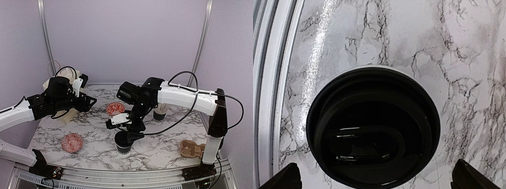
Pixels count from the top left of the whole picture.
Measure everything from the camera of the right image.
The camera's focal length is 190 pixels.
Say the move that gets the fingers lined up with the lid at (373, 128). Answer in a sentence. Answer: Getting the TCP in line with the lid at (373, 128) takes 0.2cm left and 1.9cm up.
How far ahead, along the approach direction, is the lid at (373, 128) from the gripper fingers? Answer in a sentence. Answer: The forward distance from the fingertips along the tool axis to the lid at (373, 128) is 1.9cm.
